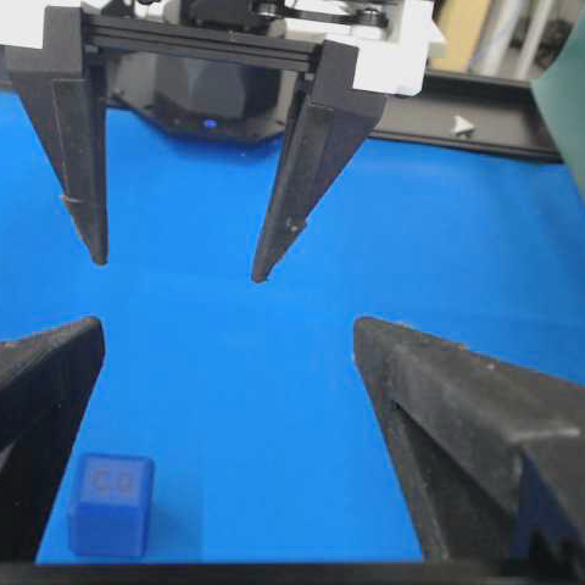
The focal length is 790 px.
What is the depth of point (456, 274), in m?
0.639
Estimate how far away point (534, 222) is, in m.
0.712
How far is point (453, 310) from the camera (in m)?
0.606
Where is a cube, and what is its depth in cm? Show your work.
Position in the image: (112, 492)
Edges: (106, 554), (114, 456)
Size in the image = sqrt((114 - 106)^2 + (554 - 456)^2) = 98 px
Actual size ≈ 5.1 cm
Distance = focal length * actual size / size in the image = 790 * 5.1 / 98 = 41.1 cm
